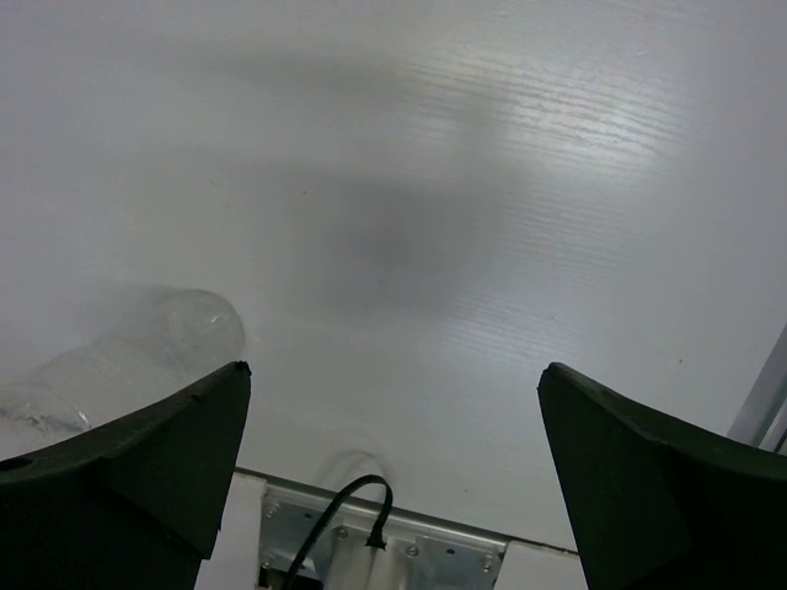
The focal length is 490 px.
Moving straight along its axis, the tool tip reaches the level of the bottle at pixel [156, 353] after 13.5cm.
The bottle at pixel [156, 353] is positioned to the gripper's left.
